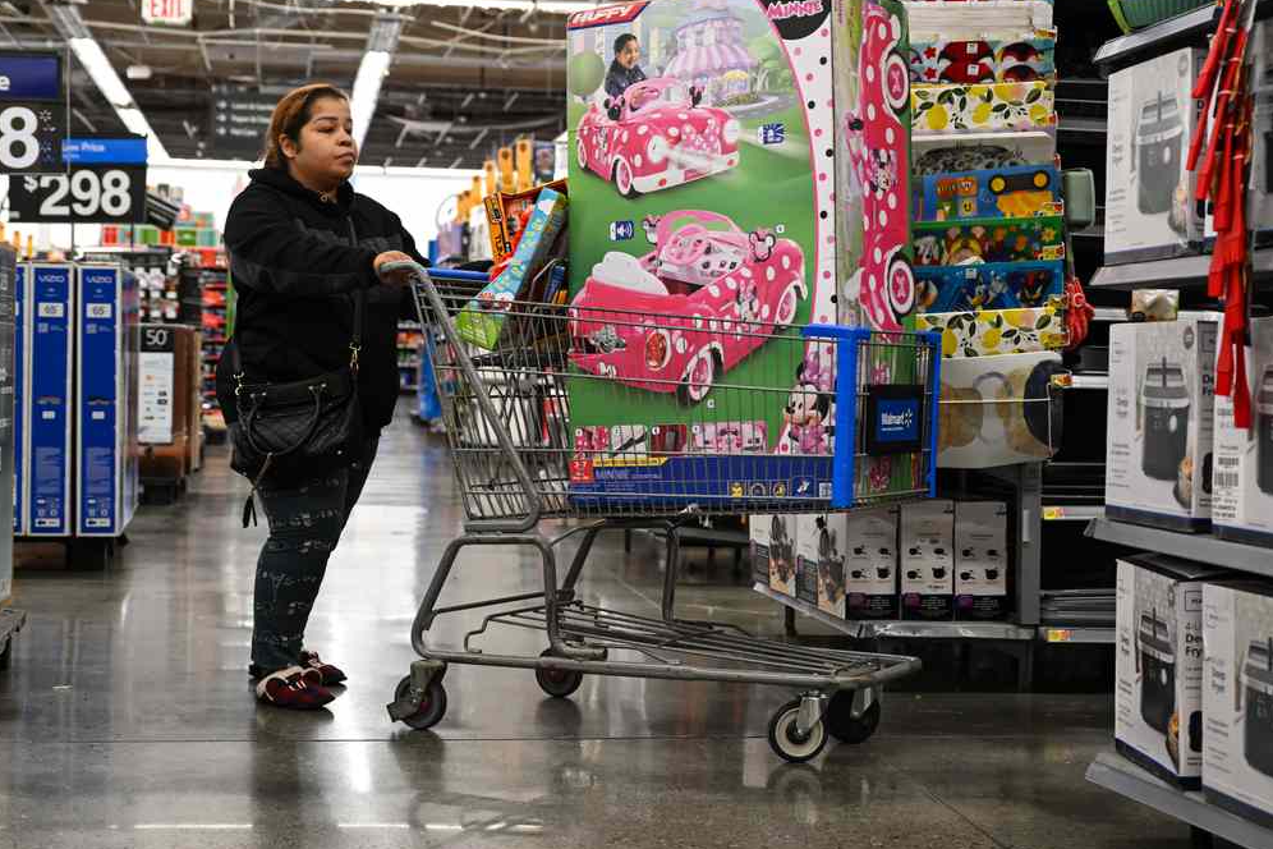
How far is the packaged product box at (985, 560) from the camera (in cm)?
500.0
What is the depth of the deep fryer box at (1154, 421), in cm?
310.4
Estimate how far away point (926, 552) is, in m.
4.988
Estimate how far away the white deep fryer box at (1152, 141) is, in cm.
315.0
